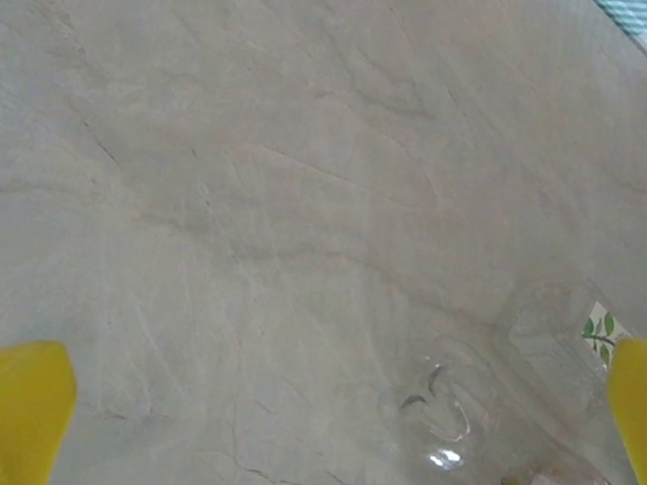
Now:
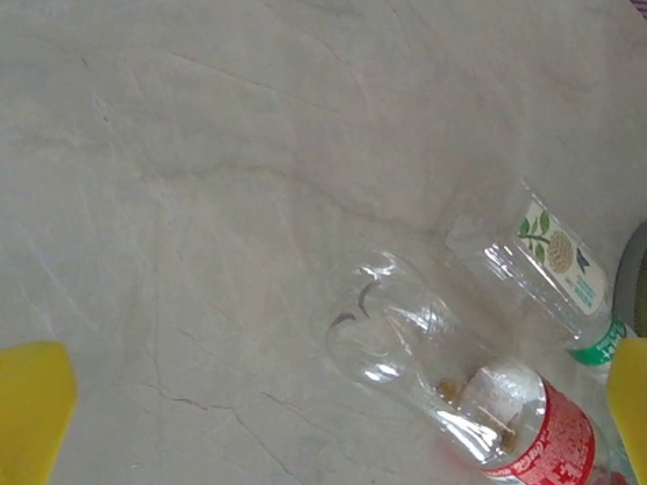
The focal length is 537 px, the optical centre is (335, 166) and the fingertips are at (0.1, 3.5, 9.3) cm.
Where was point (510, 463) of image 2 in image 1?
out of view
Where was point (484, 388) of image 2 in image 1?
out of view
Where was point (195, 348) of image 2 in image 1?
[269, 420]
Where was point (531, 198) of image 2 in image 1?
[595, 298]
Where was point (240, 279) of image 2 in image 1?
[314, 357]
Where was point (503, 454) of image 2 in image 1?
out of view
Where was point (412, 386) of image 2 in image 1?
[476, 477]
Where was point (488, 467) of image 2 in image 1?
out of view
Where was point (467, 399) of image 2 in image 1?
out of view
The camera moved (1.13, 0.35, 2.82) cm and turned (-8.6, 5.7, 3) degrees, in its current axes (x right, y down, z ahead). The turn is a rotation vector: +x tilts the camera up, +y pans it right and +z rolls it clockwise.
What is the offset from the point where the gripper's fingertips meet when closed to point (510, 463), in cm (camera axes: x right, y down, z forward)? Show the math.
Match in image 1: out of view, so can't triangulate
Depth by eye ≈ 26.7 cm
Right of the camera ≈ 8.8 cm
Down from the camera ≈ 15.0 cm
From the fingertips = (right, down, depth) - fingertips = (8.8, 15.0, 26.7) - (0.1, 3.5, 9.3) = (8.7, 11.5, 17.4) cm
Is that point where the fingertips would close? no
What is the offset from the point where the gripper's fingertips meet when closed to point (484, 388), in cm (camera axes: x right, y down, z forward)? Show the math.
Match in image 1: out of view, so can't triangulate
Depth by eye ≈ 31.5 cm
Right of the camera ≈ 8.8 cm
Down from the camera ≈ 13.2 cm
From the fingertips = (right, down, depth) - fingertips = (8.8, 13.2, 31.5) - (0.1, 3.5, 9.3) = (8.7, 9.7, 22.2) cm
Is that point where the fingertips would close? no
